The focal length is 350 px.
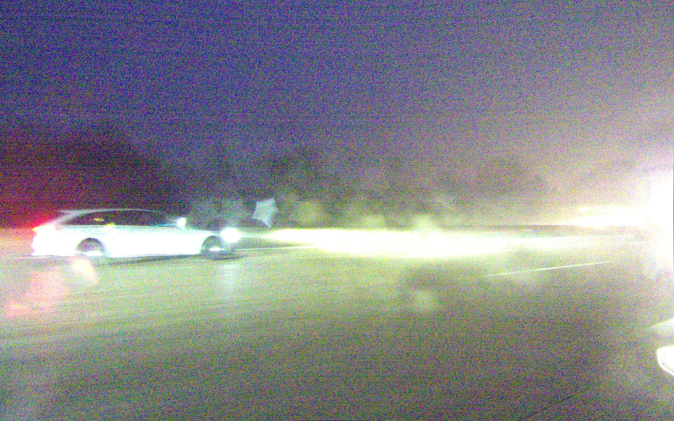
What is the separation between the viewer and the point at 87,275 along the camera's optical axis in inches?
288

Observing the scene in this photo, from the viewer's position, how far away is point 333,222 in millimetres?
19635

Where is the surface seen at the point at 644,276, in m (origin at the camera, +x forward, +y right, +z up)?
(8.52, 7.51, -1.50)

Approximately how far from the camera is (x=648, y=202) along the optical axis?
36.5 metres

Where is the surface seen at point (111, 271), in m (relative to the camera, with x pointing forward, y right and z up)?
(7.94, -5.23, -1.28)

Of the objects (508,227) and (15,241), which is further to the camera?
(508,227)

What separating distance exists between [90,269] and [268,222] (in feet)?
32.3

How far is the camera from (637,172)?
122 ft

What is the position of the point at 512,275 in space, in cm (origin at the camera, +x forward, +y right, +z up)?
(824, 412, -144)

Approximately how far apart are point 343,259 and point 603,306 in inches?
249

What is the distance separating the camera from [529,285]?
287 inches

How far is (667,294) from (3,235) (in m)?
14.3

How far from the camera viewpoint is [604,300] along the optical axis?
6.15 m

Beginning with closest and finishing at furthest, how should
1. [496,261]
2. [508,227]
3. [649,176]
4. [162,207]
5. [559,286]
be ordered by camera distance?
[559,286], [496,261], [508,227], [649,176], [162,207]

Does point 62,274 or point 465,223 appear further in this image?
point 465,223

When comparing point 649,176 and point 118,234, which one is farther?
point 649,176

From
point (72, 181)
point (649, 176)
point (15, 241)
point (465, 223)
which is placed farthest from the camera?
point (72, 181)

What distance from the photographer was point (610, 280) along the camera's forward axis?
26.0ft

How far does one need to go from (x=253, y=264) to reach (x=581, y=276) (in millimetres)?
8205

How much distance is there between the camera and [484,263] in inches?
403

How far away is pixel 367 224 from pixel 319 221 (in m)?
3.15

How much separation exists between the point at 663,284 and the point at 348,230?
447 inches

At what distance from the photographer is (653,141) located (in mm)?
36002
